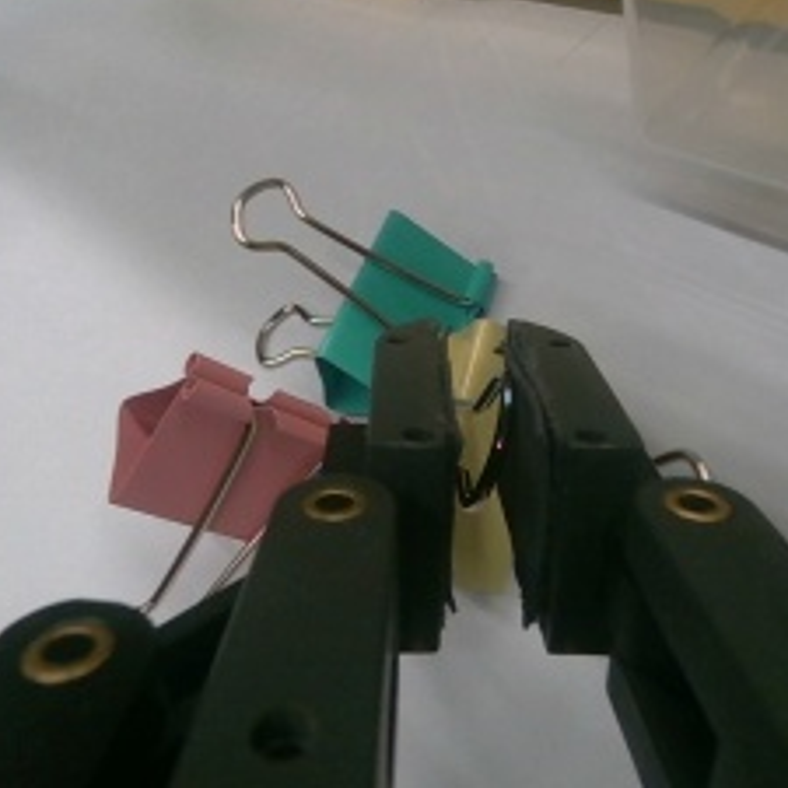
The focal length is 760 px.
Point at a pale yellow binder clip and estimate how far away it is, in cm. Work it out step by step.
Position in the image: (478, 358)
Edge pixels: (477, 320), (482, 590)
Apparent span = sqrt((482 - 477)**2 + (590 - 320)**2) = 270 px
Real span ~ 4.2 cm
Distance = focal length * real span / apparent span = 760 * 4.2 / 270 = 11.8 cm
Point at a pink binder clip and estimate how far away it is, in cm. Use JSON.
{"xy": [215, 450], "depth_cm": 12.0}
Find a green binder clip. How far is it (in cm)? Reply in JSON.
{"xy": [415, 285], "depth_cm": 16.0}
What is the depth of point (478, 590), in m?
0.119
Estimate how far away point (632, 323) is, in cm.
15.8
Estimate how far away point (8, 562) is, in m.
0.163
